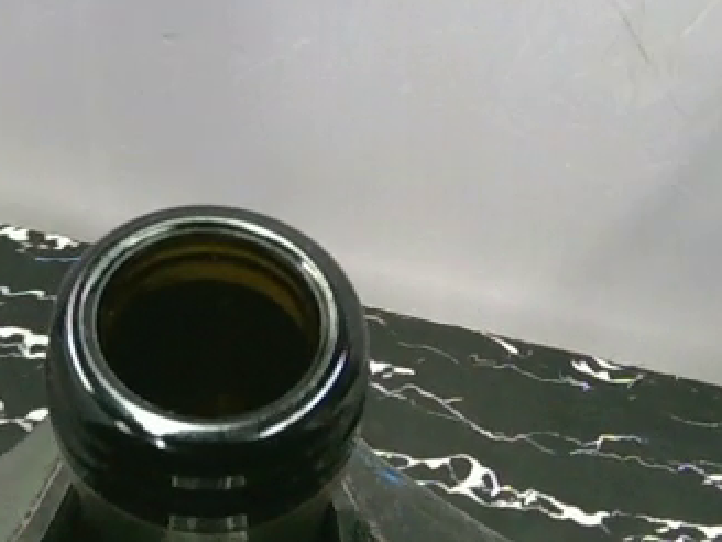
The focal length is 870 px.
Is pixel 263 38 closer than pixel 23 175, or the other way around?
pixel 263 38

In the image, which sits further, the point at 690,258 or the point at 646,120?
the point at 690,258

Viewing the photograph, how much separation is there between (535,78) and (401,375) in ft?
0.596

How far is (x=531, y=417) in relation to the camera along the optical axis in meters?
0.508

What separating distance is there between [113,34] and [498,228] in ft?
0.843

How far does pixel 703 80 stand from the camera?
45.0 cm

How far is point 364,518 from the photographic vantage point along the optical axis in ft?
0.289

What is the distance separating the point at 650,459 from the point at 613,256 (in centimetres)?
11.5

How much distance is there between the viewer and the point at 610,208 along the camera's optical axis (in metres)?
0.506

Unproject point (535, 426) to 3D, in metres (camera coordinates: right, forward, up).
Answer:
(0.096, 0.503, -0.087)

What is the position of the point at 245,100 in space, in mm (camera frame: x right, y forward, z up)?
(-69, 513, 101)

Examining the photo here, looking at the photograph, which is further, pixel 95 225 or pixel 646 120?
pixel 95 225

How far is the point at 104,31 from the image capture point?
0.505 meters

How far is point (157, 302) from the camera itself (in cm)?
8.3

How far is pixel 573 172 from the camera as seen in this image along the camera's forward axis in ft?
1.628

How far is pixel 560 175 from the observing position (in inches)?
19.64

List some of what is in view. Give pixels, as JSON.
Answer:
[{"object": "wine bottle", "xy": [210, 347]}]

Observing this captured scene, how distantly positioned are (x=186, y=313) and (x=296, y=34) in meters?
0.415
